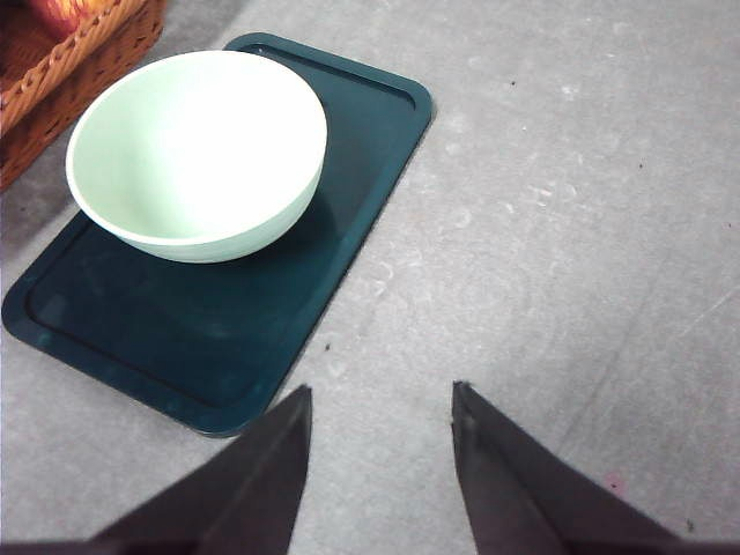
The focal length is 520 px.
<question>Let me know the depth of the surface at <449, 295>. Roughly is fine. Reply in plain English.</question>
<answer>It's roughly 302 mm from the lens.</answer>
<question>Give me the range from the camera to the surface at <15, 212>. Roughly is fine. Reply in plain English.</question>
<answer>Close to 324 mm.</answer>
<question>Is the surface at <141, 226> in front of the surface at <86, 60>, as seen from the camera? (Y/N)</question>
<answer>Y</answer>
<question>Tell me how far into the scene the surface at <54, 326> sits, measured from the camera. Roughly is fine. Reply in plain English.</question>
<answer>It's 286 mm away.</answer>
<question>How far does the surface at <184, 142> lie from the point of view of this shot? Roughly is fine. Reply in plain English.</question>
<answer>Maybe 305 mm.</answer>
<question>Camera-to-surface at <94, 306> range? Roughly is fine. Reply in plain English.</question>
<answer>Looks like 292 mm.</answer>
